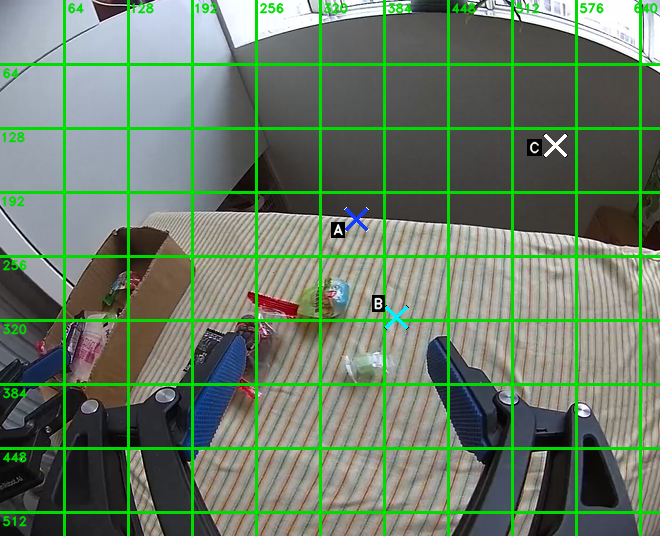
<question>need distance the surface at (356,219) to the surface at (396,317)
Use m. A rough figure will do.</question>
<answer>0.13 m.</answer>
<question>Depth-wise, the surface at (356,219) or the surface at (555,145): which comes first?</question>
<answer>The surface at (356,219).</answer>
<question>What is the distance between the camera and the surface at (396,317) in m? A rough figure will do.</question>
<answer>0.23 m.</answer>
